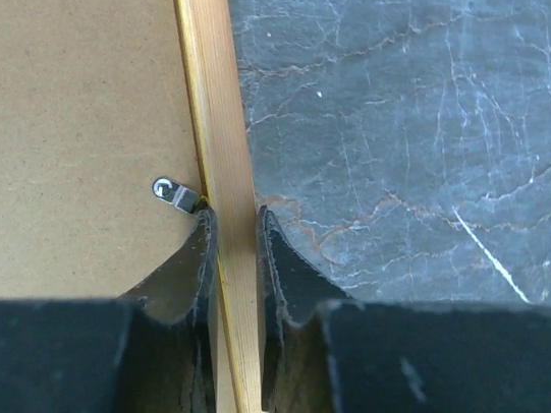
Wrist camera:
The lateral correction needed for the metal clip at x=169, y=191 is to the left.
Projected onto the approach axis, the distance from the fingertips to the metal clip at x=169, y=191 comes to 1.0 cm.
